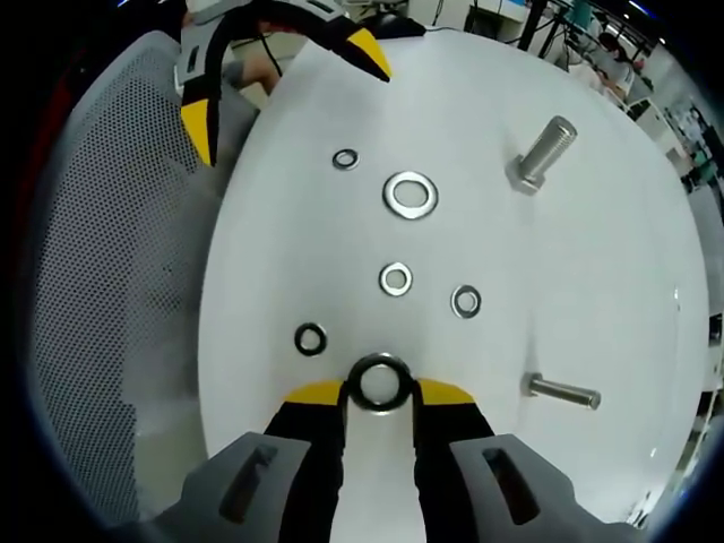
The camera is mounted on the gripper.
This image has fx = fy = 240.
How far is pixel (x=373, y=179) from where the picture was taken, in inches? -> 5.9
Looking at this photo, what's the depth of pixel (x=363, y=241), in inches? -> 5.5
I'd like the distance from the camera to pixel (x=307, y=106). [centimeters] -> 17.1
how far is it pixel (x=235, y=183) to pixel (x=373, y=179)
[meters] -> 0.107
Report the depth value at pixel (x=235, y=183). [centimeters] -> 15.5
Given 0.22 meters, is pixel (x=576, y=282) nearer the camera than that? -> Yes.
